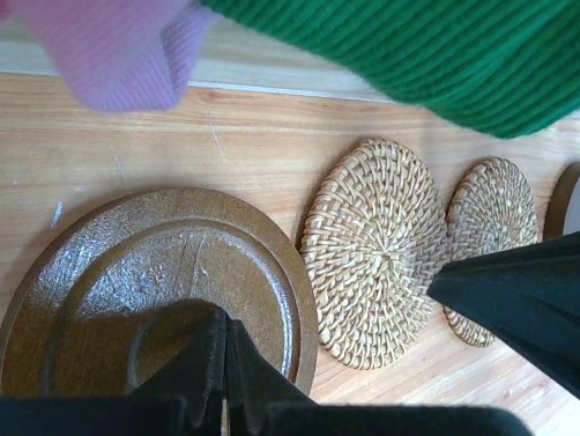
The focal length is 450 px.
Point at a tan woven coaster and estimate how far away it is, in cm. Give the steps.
Pixel: (374, 227)
Edges: (343, 363), (400, 146)
Size in pixels = √((400 − 343)² + (363 − 146)²) = 224 px
Physical size ≈ 10.0 cm
Distance from the camera = focal length × physical size ÷ size in pixels = 450 × 10.0 ÷ 224 = 20.1 cm
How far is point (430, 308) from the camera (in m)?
0.221
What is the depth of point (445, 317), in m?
0.239
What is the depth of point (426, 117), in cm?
21.4
